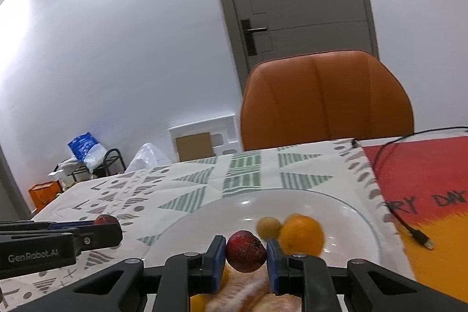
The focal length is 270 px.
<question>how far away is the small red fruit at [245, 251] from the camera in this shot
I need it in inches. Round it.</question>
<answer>around 5 in</answer>
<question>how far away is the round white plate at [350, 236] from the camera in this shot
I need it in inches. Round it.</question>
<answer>around 9 in</answer>
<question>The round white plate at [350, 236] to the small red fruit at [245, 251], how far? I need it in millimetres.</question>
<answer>around 135 mm</answer>
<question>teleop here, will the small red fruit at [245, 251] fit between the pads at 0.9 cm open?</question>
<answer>nope</answer>
